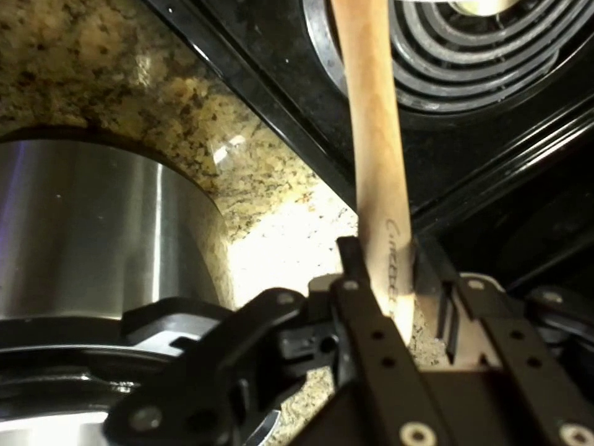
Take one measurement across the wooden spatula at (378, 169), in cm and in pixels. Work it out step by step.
Actual size: about 1.7 cm
Edges: (355, 172), (403, 167)
Apparent size = sqrt((403 - 355)^2 + (172 - 167)^2) = 48 px
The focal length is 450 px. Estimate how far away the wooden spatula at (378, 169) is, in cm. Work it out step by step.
Depth = focal length * actual size / apparent size = 450 * 1.7 / 48 = 15.9 cm
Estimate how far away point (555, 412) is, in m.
0.074
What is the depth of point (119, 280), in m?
0.229
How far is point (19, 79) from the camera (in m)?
0.294
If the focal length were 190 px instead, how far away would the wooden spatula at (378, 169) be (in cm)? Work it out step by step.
Depth = focal length * actual size / apparent size = 190 * 1.7 / 48 = 6.7 cm
